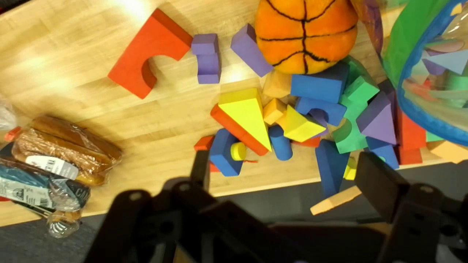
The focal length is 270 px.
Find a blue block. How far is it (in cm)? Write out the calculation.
Pixel: (331, 164)
Endpoints: (318, 170), (346, 164)
Size in pixels = sqrt((346 - 318)^2 + (170 - 164)^2) = 29 px
Physical size: about 5.6 cm
Depth = focal length * physical size / size in pixels = 270 * 5.6 / 29 = 52.1 cm
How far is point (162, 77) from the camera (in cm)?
51.2
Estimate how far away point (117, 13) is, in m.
0.434
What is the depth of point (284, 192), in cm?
224.0
